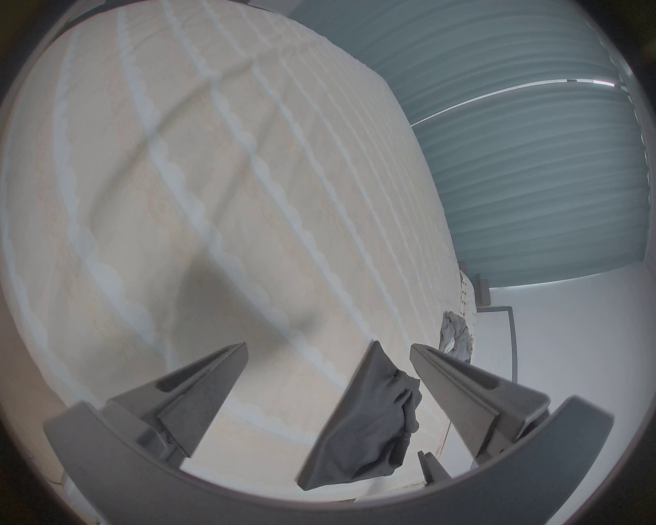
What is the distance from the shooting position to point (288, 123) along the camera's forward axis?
0.566 ft

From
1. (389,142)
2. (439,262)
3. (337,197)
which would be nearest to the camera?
(337,197)

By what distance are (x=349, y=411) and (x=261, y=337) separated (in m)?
0.149

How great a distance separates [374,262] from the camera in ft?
0.876

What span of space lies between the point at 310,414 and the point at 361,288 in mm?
162

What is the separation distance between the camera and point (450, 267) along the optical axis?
2.777ft

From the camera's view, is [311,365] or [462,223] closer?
[311,365]

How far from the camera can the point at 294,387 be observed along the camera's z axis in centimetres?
14.2

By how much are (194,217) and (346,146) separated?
0.250 metres

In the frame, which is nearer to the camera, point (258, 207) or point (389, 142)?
point (258, 207)

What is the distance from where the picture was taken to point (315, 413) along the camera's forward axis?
151mm

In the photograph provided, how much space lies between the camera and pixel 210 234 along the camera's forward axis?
0.372 feet

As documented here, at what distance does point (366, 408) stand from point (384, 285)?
0.186 meters

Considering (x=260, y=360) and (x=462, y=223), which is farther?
(x=462, y=223)

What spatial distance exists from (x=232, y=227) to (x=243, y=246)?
1.8 cm

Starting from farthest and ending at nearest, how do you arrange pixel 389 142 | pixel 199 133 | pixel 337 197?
pixel 389 142 > pixel 337 197 > pixel 199 133

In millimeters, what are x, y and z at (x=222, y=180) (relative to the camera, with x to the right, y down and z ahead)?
(-83, -66, 122)

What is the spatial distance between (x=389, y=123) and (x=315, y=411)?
74.1cm

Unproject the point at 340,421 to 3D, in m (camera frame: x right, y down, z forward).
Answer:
(0.016, 0.183, 0.162)

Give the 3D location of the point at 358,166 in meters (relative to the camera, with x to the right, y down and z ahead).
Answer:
(0.054, -0.162, 0.273)

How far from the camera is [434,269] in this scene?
550 mm

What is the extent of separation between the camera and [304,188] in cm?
18.4

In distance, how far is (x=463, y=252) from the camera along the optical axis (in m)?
1.467
